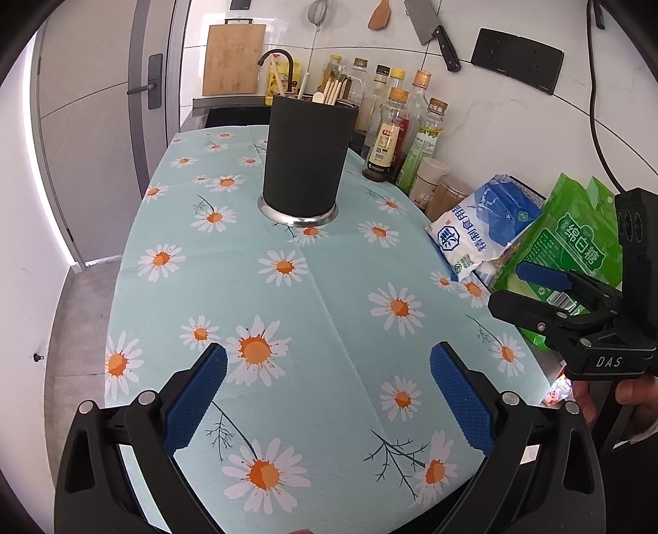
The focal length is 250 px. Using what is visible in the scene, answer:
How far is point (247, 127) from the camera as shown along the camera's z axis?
640mm

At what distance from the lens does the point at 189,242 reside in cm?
27.6

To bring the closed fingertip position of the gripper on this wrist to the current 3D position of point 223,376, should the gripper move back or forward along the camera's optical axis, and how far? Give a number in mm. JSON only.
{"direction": "back", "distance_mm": 30}

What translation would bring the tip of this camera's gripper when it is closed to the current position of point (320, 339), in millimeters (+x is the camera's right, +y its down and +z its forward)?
(-9, 24, 96)

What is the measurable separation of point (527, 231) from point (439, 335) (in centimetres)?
20.5

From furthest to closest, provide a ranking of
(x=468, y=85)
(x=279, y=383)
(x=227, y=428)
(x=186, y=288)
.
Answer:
(x=468, y=85) > (x=186, y=288) > (x=279, y=383) > (x=227, y=428)

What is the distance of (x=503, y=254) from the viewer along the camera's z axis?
310 millimetres

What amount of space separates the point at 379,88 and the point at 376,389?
60.9 cm

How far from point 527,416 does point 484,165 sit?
0.430 m

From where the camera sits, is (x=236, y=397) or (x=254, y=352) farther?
(x=254, y=352)

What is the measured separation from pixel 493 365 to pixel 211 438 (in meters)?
0.290

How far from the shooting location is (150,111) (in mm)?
774

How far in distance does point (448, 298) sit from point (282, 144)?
0.910ft

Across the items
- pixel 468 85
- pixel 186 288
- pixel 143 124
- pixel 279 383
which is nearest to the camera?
pixel 279 383

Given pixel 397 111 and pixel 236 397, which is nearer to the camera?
pixel 236 397

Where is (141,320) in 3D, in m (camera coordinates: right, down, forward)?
(-0.183, 0.044, 0.193)

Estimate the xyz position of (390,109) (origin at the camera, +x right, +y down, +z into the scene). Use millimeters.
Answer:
(112, -312, 394)

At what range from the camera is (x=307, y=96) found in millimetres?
294

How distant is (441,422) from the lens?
0.605ft

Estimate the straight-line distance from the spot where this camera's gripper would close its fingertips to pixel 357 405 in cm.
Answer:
9.5

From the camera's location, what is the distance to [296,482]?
135mm

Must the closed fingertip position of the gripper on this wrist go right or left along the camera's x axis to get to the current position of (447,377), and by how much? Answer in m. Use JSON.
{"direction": "right", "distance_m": 0.049}

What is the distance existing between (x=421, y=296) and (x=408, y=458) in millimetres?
185

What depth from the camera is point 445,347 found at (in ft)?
0.331

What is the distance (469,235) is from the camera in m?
0.329

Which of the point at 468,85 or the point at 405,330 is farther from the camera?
the point at 468,85

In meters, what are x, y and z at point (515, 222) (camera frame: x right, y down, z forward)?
(0.251, -0.071, 0.273)
